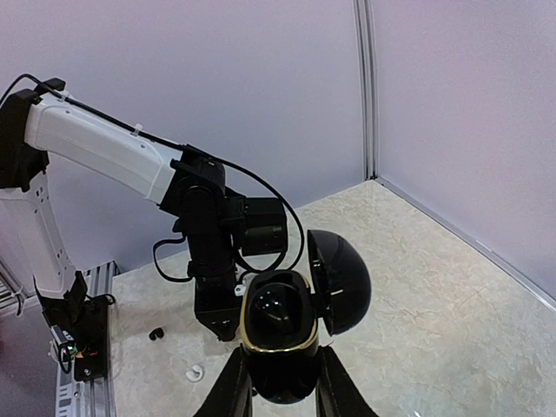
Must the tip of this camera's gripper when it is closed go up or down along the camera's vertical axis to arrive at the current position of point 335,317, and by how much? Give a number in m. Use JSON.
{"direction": "up", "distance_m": 0.019}

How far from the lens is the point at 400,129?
661 millimetres

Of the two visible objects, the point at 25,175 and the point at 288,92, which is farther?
the point at 288,92

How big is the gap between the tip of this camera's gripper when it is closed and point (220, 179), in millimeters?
254

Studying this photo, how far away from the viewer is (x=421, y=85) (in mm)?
542

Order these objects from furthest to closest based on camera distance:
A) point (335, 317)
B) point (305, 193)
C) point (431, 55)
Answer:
point (305, 193) > point (431, 55) > point (335, 317)

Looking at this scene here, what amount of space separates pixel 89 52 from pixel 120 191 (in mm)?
300

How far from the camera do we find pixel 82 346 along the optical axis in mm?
407

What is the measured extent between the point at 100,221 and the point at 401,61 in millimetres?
764

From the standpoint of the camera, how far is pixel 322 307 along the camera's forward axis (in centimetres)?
8.8

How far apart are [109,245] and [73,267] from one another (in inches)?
9.84

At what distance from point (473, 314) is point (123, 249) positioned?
740 millimetres

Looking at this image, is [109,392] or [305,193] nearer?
[109,392]

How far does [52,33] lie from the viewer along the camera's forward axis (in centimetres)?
37.1

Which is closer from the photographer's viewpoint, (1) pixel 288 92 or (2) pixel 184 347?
(2) pixel 184 347

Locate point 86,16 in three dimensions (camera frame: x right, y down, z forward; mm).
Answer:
(-356, -354, 387)

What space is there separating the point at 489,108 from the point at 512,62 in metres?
0.099

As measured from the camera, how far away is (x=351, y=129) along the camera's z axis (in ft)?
2.429

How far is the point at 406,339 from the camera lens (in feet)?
1.267

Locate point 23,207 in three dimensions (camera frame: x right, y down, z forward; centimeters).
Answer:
(-32.6, 0.0, 28.0)

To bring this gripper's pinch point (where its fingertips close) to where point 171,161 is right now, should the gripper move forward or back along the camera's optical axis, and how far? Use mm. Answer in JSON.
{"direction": "forward", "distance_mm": 197}

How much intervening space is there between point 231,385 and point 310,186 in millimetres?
719

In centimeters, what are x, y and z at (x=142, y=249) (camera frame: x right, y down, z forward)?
(-33.2, 10.3, 66.7)

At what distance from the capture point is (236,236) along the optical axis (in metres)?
0.349

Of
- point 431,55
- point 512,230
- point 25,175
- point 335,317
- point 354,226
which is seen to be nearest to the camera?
point 335,317

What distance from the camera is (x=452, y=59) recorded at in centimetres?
44.3

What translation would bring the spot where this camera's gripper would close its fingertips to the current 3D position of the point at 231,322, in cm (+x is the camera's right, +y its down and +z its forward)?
(-7.0, 11.4, 31.2)
